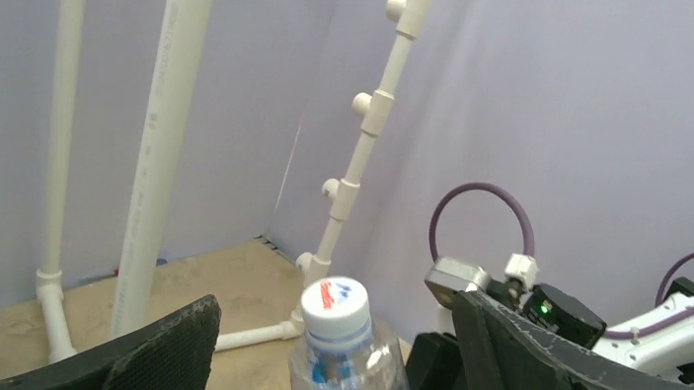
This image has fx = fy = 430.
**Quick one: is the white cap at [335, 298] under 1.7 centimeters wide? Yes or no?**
no

